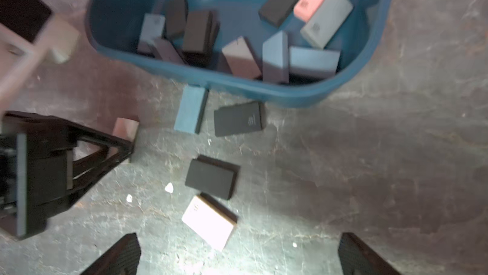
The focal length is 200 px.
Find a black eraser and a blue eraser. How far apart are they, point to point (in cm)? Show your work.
Black eraser: pixel (275, 11), depth ≈ 20.0 cm
Blue eraser: pixel (194, 95), depth ≈ 20.8 cm
Difference across the image ≈ 11.1 cm
Depth difference = 20.8 - 20.0 = 0.8 cm
Total distance = √(difference across the image² + depth difference²) = √(11.1² + 0.8²) = 11.1 cm
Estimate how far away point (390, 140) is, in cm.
16.4
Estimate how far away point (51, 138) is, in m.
0.134
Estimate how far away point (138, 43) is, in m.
0.235
